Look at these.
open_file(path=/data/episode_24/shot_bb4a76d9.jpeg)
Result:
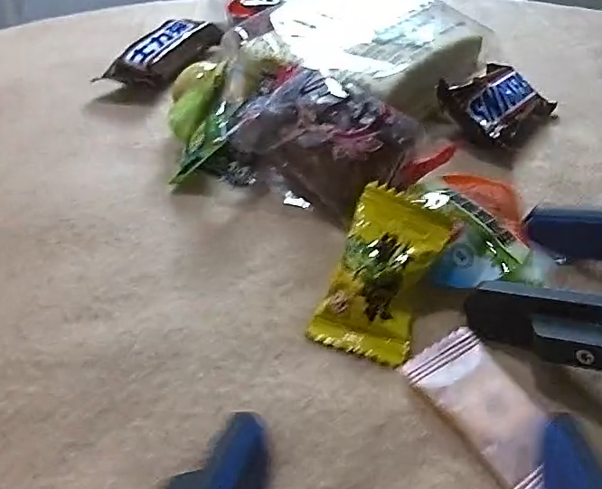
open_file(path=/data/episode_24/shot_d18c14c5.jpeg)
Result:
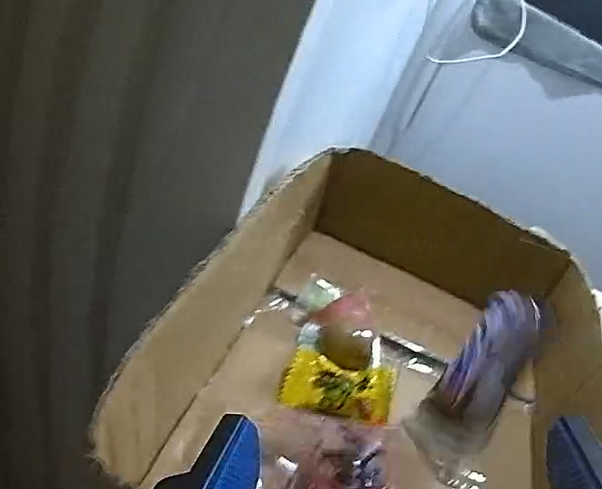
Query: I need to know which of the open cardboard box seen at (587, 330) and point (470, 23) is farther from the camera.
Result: That's point (470, 23).
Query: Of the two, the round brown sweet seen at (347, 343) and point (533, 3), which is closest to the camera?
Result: The round brown sweet seen at (347, 343) is the nearer one.
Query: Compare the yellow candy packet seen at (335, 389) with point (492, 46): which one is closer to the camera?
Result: The yellow candy packet seen at (335, 389), I think.
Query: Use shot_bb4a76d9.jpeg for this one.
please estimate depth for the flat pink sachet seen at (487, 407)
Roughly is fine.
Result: 13 centimetres from the camera.
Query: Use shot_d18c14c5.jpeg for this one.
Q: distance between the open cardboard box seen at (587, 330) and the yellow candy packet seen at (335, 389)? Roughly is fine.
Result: Around 13 centimetres.
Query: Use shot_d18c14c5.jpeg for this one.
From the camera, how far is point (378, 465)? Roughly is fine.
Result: The camera is 17 centimetres from point (378, 465).
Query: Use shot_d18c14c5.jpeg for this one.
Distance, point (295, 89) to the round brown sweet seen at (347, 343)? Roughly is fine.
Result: roughly 11 centimetres
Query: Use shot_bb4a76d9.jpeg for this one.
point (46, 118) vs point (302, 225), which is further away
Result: Point (46, 118) sits farther back.
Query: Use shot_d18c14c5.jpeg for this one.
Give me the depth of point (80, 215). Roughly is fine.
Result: Approximately 24 centimetres.
